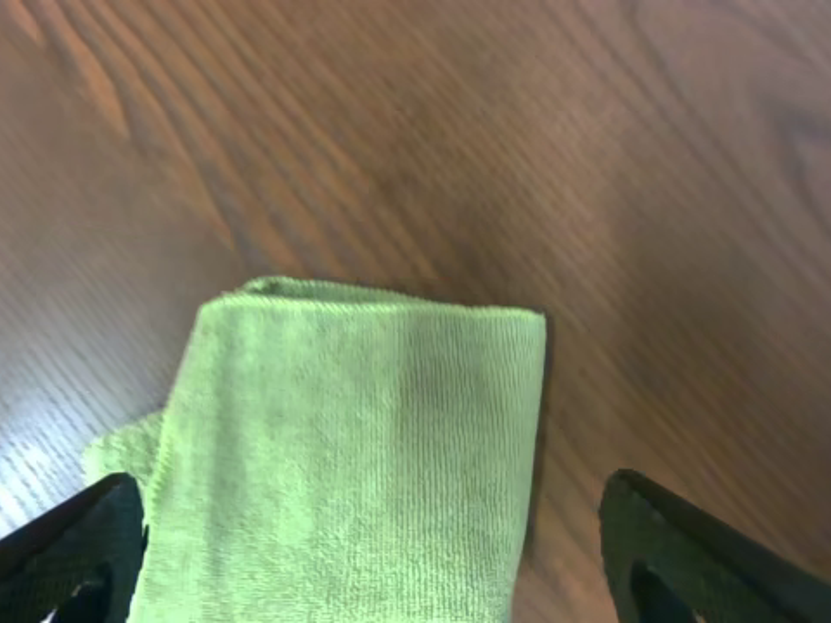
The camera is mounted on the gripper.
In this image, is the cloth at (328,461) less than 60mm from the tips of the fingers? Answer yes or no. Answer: No.
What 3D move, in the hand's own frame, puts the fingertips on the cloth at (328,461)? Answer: Left by 15mm, down by 80mm, forward by 110mm.
